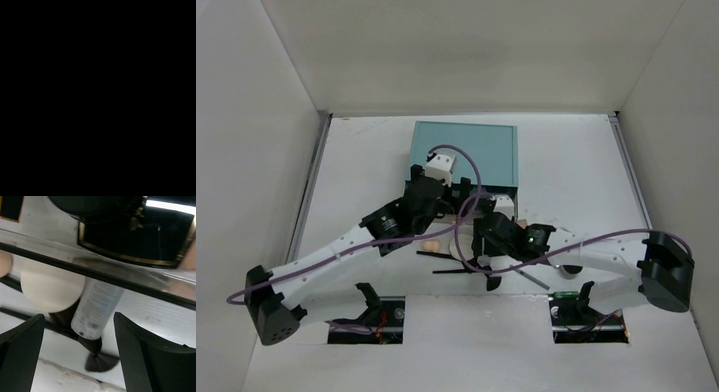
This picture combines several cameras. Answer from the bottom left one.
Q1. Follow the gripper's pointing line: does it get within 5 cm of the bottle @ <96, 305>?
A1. yes

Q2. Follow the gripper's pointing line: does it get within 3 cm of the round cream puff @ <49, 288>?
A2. no

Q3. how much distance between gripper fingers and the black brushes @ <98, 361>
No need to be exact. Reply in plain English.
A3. The distance separating the black brushes @ <98, 361> from the fingertips is 11 cm.

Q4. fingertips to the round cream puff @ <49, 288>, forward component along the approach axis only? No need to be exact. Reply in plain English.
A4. The axial distance from the jaws to the round cream puff @ <49, 288> is 6 cm.

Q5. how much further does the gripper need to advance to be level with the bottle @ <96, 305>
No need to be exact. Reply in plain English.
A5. To be level with the bottle @ <96, 305>, the gripper must still advance 3 cm.

